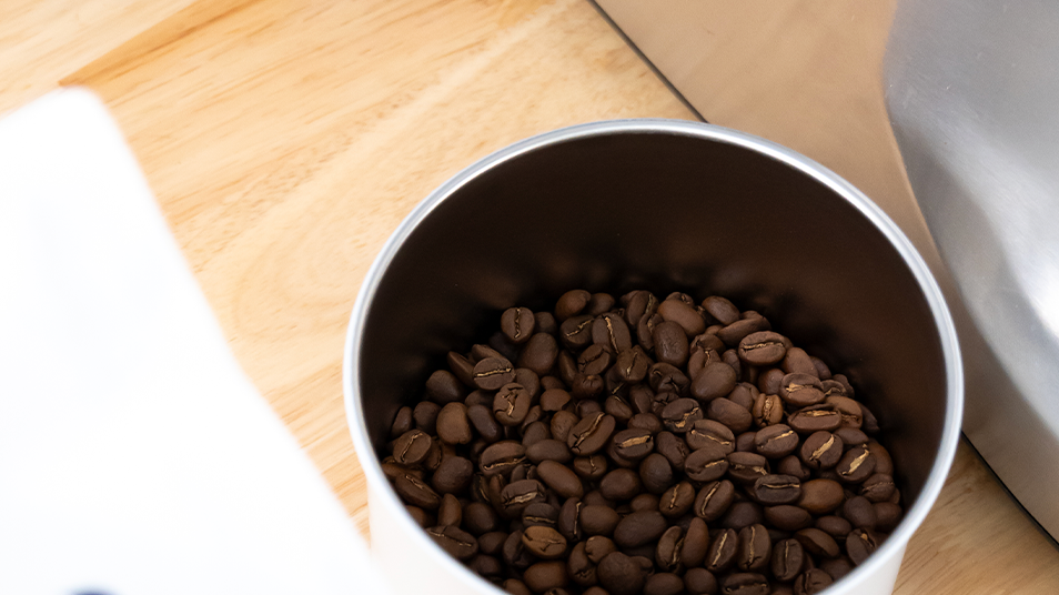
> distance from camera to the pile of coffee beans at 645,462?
About 40.8cm from the camera.
